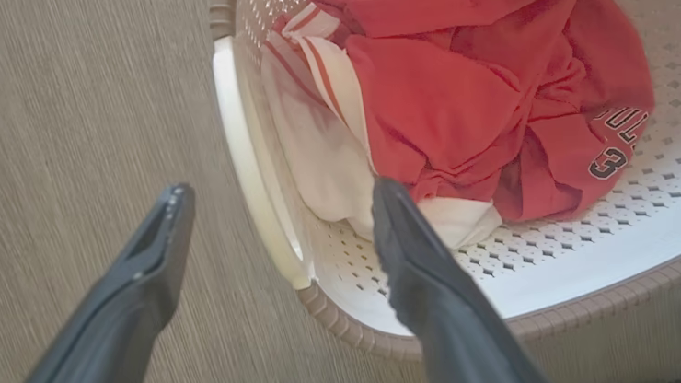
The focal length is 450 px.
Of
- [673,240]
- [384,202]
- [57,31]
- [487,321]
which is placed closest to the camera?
[487,321]

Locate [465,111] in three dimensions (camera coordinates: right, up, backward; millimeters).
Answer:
(78, 51, -289)

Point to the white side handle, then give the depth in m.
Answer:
(252, 159), 0.189 m

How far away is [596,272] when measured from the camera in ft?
0.846

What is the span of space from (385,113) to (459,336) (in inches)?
8.53

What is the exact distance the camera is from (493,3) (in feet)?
0.898

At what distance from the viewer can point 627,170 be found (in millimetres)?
329

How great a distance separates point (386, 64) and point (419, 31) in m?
0.029

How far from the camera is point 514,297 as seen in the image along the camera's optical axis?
0.258 metres

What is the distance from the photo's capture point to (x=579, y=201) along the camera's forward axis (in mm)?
313

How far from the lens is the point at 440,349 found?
0.245 ft

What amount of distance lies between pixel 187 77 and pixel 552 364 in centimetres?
40.3

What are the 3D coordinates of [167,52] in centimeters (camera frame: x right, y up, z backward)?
(-13.4, 10.7, -32.6)

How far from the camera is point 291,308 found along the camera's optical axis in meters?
0.385

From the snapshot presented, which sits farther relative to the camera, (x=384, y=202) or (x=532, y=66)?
(x=532, y=66)

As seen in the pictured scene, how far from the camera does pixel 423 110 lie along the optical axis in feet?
0.941

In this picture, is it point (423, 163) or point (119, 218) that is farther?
point (119, 218)

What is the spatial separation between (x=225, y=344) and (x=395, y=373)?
148 millimetres
